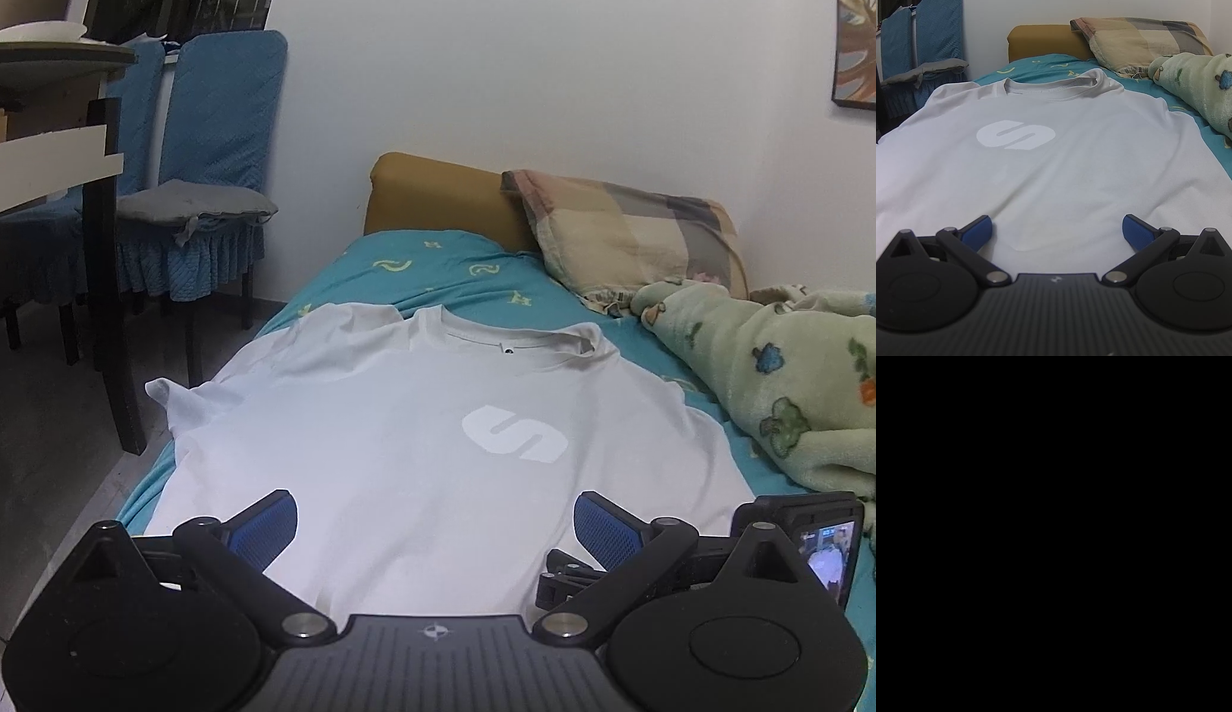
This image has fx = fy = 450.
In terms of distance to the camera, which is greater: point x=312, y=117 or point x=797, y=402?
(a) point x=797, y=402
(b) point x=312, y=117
b
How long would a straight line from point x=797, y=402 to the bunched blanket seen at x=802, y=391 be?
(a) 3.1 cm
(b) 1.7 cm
b
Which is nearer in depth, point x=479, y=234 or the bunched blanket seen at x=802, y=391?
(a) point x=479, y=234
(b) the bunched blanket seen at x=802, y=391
b
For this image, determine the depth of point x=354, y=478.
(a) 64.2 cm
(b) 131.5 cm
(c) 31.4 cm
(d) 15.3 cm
c
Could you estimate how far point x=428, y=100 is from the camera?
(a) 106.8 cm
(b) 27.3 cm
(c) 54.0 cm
a
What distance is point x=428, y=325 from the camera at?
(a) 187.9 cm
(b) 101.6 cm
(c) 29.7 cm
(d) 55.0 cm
d
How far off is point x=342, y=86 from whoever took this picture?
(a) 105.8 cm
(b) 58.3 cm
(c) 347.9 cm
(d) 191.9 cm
a
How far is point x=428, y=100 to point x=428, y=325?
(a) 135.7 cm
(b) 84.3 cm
b
